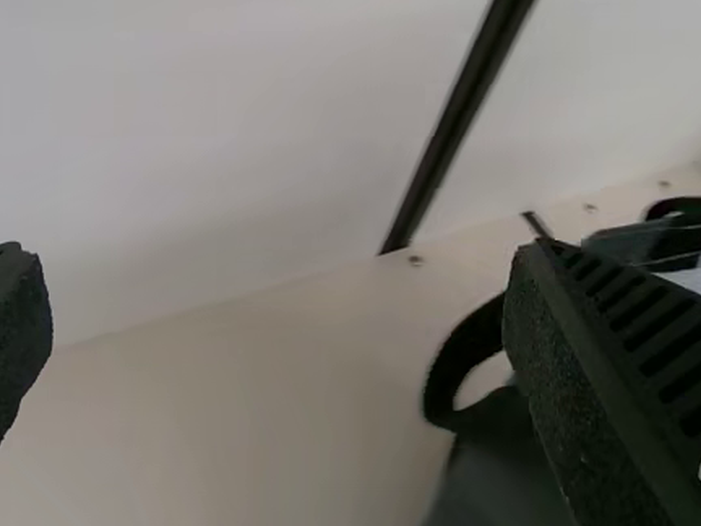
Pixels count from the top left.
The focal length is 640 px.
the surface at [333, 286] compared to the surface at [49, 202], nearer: surface at [49, 202]
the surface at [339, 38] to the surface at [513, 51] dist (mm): 160
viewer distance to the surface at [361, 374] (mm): 579
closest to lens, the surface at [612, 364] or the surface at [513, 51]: surface at [612, 364]
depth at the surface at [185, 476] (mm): 494
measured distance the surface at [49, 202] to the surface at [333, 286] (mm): 299
